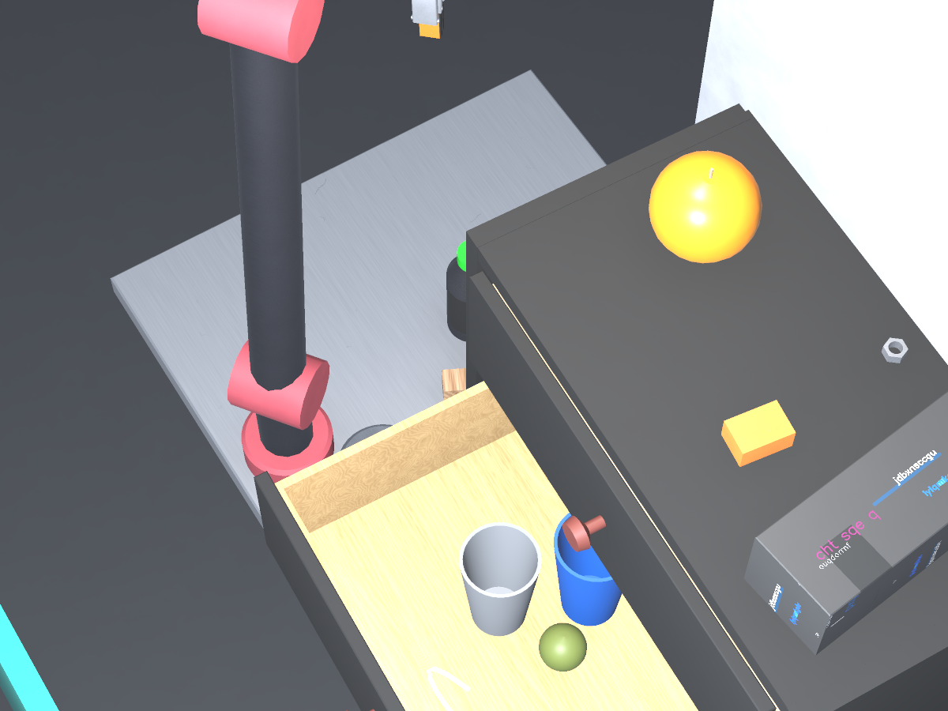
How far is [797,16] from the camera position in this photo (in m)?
2.254

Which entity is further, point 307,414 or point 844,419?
point 307,414

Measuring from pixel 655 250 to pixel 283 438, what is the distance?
1.641 ft

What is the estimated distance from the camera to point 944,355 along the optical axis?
7.617 ft

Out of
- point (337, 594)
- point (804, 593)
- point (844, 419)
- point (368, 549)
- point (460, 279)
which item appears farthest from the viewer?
point (460, 279)

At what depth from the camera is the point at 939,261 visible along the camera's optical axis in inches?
87.89

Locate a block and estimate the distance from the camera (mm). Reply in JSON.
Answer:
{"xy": [453, 381], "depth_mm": 2060}

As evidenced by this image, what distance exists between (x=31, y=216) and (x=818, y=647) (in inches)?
72.22

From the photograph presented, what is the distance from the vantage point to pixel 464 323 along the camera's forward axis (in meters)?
2.082

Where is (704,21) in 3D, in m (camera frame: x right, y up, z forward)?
(0.346, 0.502, 3.191)

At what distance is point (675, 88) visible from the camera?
312.7 cm

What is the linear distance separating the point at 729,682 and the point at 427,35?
798 mm

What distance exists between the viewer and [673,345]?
1.577m

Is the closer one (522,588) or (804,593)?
(804,593)

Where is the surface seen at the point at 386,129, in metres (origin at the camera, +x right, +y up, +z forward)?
(-0.127, 0.329, 3.089)

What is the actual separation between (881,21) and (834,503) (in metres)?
0.816

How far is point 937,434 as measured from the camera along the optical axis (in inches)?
57.57

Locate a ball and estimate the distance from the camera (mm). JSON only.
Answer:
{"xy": [562, 647], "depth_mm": 1727}

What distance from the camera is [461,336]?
2.105 metres
